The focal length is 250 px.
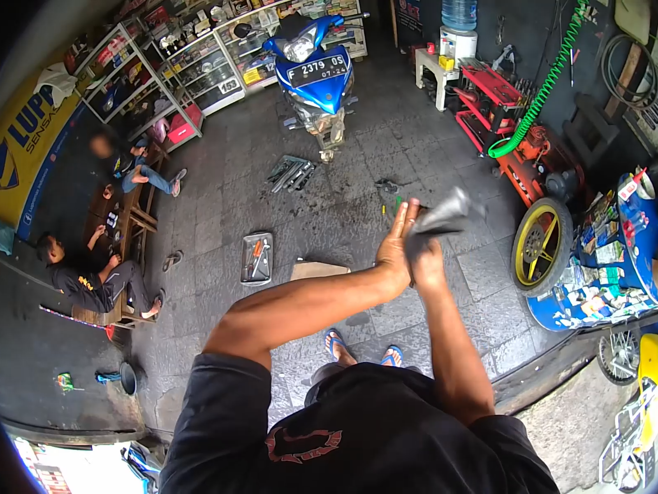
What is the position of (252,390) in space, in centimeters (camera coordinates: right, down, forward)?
(-8.0, 14.5, 22.1)

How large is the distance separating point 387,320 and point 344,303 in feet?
3.524

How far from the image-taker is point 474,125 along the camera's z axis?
1573mm

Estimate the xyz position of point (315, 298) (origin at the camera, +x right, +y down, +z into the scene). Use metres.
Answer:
(-0.018, 0.067, 0.326)

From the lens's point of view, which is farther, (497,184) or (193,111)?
(193,111)

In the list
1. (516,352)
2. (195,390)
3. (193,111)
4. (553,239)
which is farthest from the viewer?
(193,111)

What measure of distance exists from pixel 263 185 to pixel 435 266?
1.655 meters

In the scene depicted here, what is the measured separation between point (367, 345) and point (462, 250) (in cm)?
78.0

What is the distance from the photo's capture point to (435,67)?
147.7 centimetres

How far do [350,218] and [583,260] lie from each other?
4.401ft

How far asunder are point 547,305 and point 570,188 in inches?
25.77

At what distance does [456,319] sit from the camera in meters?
0.365

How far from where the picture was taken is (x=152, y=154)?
2057mm

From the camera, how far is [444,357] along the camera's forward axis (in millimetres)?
355

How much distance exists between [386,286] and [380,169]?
145.0 centimetres

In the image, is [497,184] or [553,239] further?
[497,184]

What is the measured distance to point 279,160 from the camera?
1.885 m

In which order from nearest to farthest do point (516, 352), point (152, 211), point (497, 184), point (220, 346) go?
point (220, 346), point (516, 352), point (497, 184), point (152, 211)

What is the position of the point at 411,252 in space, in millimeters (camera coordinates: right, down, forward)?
(140, 10, 417)

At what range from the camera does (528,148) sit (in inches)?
42.28

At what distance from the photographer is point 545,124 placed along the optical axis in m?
1.003

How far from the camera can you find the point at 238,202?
6.023ft

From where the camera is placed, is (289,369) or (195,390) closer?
(195,390)
